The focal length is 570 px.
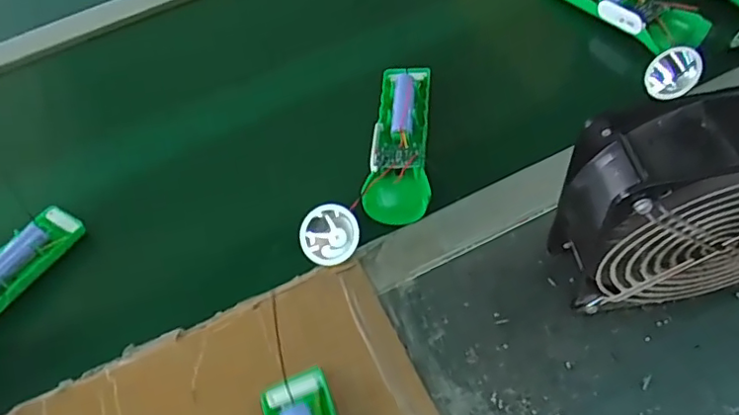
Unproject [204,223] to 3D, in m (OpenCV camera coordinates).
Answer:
(-0.215, 0.021, 0.744)

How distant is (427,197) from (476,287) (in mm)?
74

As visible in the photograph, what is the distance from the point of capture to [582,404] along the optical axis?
0.354 metres

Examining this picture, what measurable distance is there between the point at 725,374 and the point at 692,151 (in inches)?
6.54

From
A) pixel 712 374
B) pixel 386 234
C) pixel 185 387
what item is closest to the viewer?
pixel 712 374

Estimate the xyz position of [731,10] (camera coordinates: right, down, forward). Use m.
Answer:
(0.289, -0.157, 0.457)

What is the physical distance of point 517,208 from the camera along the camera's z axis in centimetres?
42.5

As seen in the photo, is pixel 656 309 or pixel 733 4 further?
pixel 733 4

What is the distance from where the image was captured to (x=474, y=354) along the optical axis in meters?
0.378

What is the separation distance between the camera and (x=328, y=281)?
410mm

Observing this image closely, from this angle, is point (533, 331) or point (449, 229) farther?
point (449, 229)

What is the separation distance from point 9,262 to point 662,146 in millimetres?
445

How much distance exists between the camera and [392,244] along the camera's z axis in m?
0.427

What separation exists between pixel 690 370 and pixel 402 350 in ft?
0.584

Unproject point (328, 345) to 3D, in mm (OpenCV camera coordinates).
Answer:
(-28, 93, 389)

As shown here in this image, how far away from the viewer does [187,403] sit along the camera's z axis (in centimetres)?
38.8

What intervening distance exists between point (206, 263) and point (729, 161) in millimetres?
623

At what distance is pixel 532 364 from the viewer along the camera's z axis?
1.220 ft

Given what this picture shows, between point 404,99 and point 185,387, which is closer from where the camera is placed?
point 185,387

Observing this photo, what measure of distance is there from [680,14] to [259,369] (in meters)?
0.416

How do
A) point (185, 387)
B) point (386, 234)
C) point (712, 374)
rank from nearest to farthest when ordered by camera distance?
point (712, 374) < point (185, 387) < point (386, 234)

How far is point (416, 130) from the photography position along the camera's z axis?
456 millimetres

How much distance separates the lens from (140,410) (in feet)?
1.270
